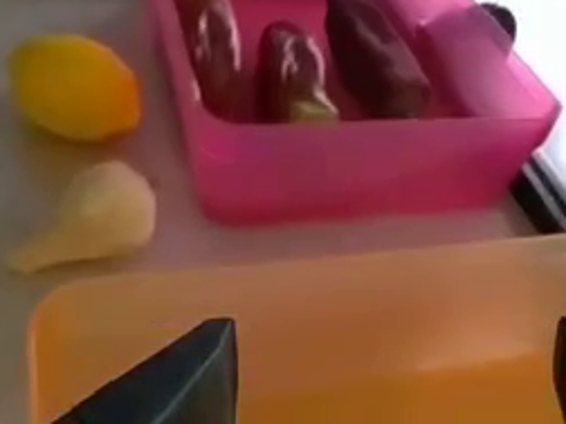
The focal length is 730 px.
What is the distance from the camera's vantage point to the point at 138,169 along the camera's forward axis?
37.7 centimetres

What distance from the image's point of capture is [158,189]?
368mm

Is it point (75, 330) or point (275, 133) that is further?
point (275, 133)

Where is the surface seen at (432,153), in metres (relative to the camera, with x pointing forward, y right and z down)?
(0.347, 0.072, -0.028)

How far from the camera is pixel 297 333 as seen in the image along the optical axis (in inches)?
10.67

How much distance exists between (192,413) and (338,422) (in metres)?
0.214

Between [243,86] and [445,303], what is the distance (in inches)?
7.97

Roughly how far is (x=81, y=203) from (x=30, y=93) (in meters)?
0.089

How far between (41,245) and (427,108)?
0.784ft

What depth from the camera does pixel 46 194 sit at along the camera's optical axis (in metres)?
0.354

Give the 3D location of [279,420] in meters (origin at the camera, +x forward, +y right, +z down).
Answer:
(0.281, -0.001, 0.081)

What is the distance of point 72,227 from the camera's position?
311mm

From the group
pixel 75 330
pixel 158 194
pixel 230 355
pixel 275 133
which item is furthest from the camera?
pixel 158 194

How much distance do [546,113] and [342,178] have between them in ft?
0.355

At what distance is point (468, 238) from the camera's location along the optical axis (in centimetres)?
37.4

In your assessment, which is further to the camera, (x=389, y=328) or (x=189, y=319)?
(x=389, y=328)

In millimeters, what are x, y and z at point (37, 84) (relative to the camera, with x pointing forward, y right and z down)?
(364, -118, -62)

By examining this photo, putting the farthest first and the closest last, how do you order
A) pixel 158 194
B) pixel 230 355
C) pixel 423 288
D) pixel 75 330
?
pixel 158 194 → pixel 423 288 → pixel 75 330 → pixel 230 355

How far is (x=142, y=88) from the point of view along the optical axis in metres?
0.430

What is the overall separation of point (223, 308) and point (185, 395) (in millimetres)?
176

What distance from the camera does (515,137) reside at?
1.162ft

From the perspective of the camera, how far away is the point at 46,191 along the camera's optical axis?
355mm

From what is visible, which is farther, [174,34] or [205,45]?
[205,45]
